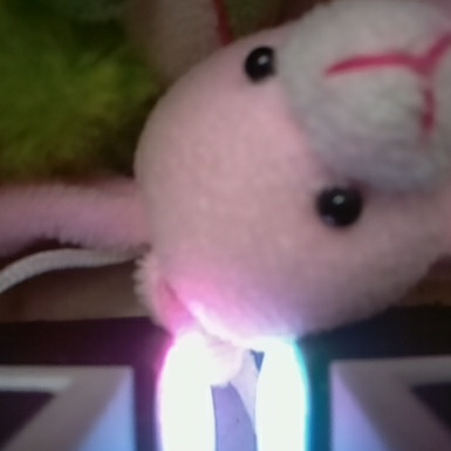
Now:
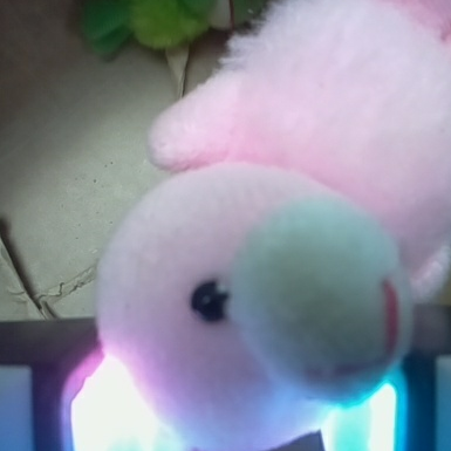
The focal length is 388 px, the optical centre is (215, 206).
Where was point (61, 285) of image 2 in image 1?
out of view
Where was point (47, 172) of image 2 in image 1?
out of view
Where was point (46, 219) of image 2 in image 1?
out of view
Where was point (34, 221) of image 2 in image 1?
out of view
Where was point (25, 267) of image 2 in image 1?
out of view
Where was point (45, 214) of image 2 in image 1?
out of view
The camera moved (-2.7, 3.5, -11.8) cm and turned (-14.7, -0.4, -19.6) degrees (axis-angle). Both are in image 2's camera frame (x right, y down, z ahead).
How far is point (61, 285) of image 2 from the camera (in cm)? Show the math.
Same point in image 1: out of view, so can't triangulate
Depth ≈ 15.4 cm
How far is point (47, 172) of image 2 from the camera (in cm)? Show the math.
Same point in image 1: out of view, so can't triangulate
Depth ≈ 16.1 cm
